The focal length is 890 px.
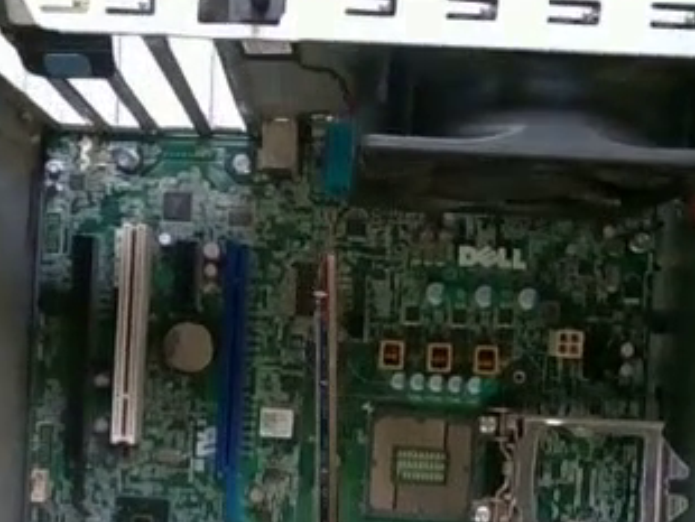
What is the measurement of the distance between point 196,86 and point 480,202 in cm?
10.2

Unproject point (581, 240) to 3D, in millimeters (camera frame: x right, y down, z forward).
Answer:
(91, -7, 360)

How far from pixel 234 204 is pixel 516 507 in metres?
0.163

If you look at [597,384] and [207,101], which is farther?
[597,384]

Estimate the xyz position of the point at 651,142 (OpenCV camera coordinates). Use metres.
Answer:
(0.072, -0.028, 0.223)

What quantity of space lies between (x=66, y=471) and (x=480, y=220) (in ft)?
0.636

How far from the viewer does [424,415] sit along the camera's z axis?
350 millimetres

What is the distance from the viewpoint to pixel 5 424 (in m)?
0.326

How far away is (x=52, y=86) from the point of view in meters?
0.295

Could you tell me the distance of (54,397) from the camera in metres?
0.346

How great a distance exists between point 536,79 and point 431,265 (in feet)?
0.472

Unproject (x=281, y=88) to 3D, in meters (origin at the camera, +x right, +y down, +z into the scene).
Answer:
(-0.022, -0.054, 0.290)

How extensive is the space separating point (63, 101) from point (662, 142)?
204mm

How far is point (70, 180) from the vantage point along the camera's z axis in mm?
355

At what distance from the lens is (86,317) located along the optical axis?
1.137ft

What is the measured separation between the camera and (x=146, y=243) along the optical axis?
34.6cm

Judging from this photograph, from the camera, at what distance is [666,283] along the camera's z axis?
1.189ft

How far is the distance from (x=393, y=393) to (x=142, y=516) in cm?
11.2

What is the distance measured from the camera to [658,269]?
362 millimetres

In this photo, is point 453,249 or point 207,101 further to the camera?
point 453,249
